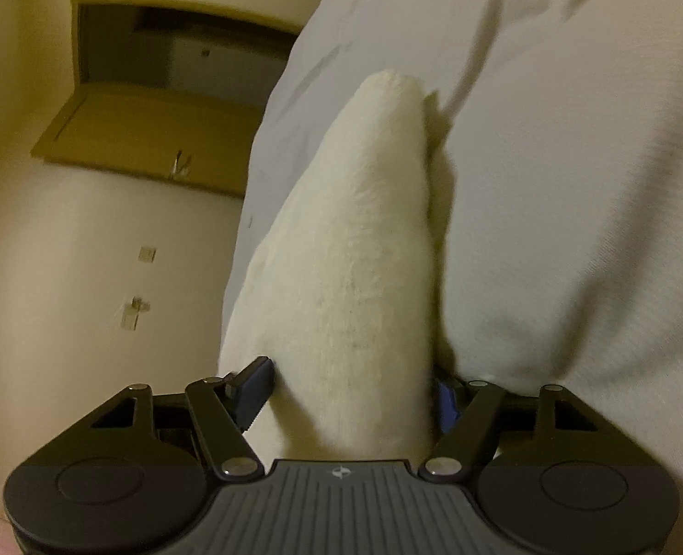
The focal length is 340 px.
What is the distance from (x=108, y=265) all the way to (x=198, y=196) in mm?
700

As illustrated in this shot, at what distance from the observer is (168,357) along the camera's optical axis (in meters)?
1.579

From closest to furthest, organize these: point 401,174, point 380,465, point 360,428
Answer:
point 380,465, point 360,428, point 401,174

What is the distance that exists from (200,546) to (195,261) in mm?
1975

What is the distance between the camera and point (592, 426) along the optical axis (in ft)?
0.207

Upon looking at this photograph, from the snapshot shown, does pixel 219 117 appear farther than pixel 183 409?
Yes

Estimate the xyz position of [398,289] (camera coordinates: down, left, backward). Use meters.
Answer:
(0.005, -0.022, -0.131)

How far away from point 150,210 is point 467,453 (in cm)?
215.8

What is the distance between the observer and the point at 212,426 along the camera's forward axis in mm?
69

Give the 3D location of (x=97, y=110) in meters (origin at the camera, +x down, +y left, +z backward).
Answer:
(-1.197, 1.708, -1.757)

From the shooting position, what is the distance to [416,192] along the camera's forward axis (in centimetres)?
15.4

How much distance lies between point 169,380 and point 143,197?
110.9 centimetres

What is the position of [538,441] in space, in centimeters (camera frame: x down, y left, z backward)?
(3.5, -4.3, -5.9)

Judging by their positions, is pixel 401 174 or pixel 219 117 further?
pixel 219 117

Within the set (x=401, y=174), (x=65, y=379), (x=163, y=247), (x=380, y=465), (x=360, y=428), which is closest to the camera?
(x=380, y=465)

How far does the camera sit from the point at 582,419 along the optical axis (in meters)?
0.068

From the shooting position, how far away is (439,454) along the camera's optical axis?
61mm

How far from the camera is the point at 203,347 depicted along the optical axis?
1680mm

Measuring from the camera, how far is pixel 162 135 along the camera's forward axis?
6.210ft

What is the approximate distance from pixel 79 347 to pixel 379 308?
189.0cm

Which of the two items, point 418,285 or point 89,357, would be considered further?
point 89,357

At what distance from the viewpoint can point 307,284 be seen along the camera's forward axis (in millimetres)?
138

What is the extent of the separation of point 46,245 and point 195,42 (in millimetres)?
2079
